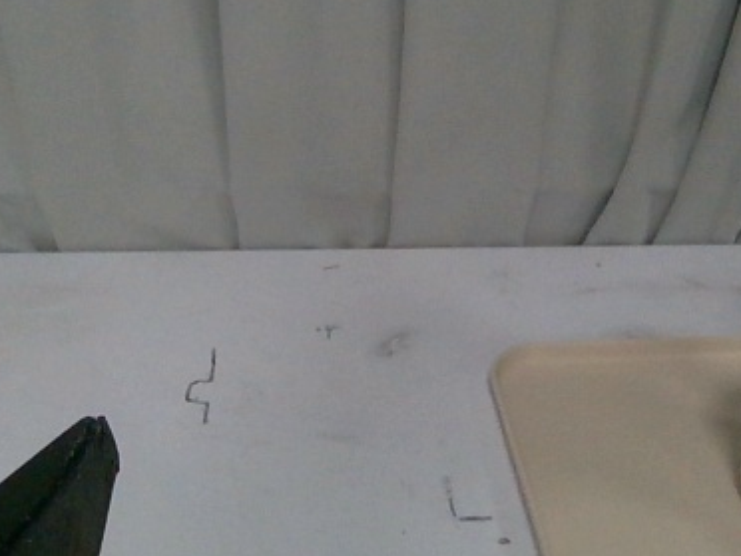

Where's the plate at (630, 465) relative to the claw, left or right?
Right.

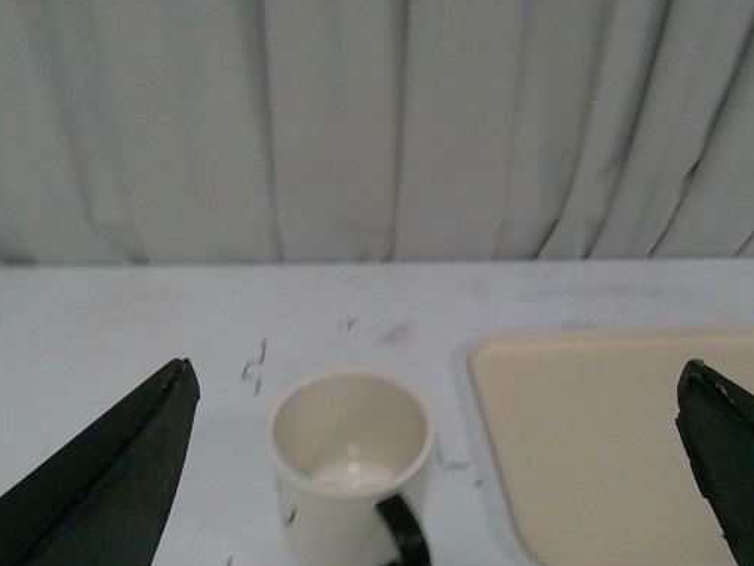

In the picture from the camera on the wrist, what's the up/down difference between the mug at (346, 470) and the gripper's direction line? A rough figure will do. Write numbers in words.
Down by twenty-seven centimetres.

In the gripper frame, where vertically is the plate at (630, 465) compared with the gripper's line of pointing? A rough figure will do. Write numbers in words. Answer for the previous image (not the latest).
Down by twenty-five centimetres.

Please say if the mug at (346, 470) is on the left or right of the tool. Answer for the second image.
Left.

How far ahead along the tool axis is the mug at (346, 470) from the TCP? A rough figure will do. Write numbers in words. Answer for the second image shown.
Nineteen centimetres.

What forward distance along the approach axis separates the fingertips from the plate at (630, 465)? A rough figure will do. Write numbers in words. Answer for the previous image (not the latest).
Twenty-four centimetres.

